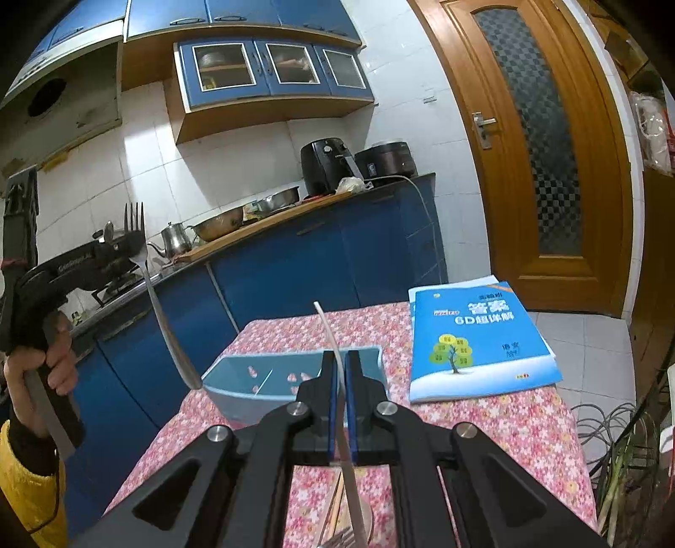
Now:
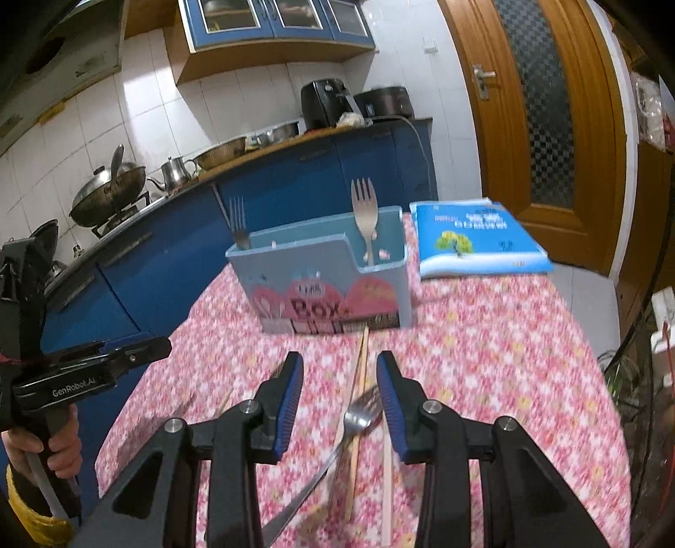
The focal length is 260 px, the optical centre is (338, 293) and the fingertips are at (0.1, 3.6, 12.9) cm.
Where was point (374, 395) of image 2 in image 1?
[343, 539]
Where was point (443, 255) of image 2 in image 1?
[437, 373]
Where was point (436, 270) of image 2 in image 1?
[426, 396]
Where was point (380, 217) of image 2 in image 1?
[360, 355]
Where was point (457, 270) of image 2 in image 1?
[451, 394]
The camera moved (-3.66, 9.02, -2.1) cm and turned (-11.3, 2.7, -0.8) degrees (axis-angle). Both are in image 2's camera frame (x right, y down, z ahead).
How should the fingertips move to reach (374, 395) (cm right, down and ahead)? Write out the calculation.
Same point in image 1: (343, 539)
Lens distortion: too large to triangulate
Estimated depth ≈ 20.3 cm
Right of the camera ≈ 3.0 cm
Down from the camera ≈ 8.5 cm
Offset = (right, down, depth) - fingertips = (3.0, 8.5, 20.3) - (0.1, 3.6, 12.9) = (2.9, 4.9, 7.4) cm
Between the fingers? no
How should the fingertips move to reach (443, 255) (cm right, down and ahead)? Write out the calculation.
Same point in image 1: (437, 373)
Lens distortion: too large to triangulate
Estimated depth ≈ 32.9 cm
Right of the camera ≈ 14.3 cm
Down from the camera ≈ -5.2 cm
Offset = (right, down, depth) - fingertips = (14.3, -5.2, 32.9) - (0.1, 3.6, 12.9) = (14.2, -8.8, 20.0) cm
Between the fingers? no
